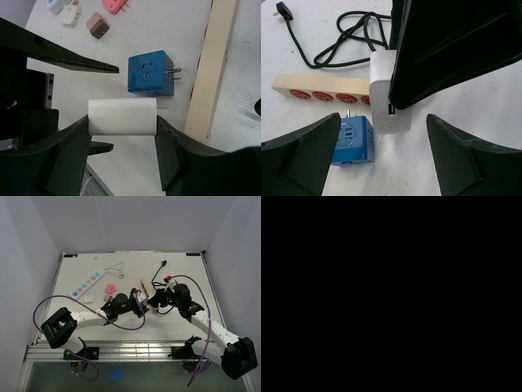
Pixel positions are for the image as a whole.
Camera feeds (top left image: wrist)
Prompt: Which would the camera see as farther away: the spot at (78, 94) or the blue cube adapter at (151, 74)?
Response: The spot at (78, 94) is farther.

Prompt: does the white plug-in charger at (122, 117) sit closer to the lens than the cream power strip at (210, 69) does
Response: yes

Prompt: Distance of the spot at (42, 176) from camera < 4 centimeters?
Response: no

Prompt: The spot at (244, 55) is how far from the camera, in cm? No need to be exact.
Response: Roughly 23 centimeters.

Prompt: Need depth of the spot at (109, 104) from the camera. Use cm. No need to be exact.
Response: Approximately 13 centimeters.

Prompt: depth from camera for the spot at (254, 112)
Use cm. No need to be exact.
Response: Approximately 21 centimeters.

